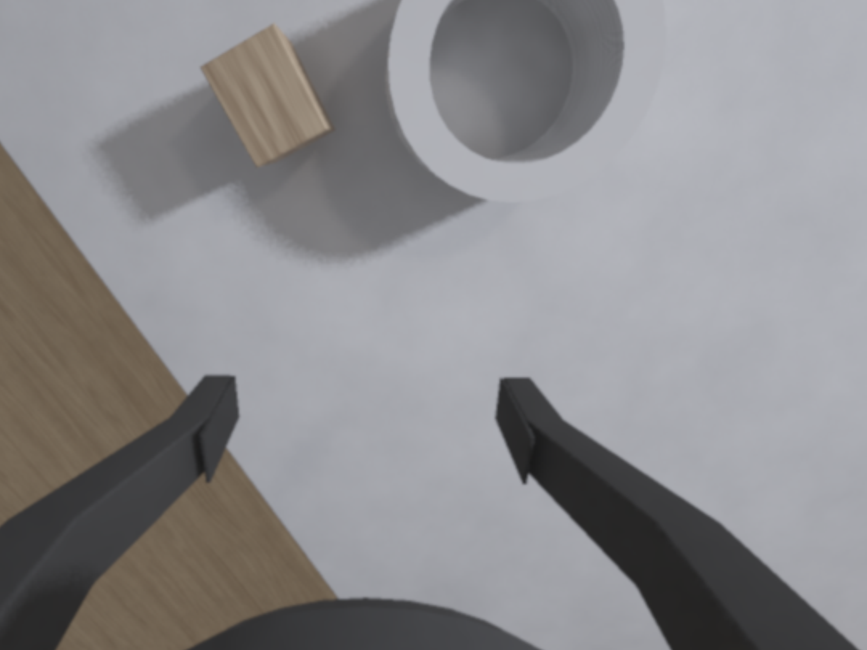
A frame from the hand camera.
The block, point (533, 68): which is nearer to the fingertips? It's the block.
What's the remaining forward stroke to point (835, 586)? About 4.1 inches.
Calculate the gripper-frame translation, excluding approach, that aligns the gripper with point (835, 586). 13.4 inches right and 9.1 inches down to line up with point (835, 586).
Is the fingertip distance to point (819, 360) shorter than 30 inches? yep
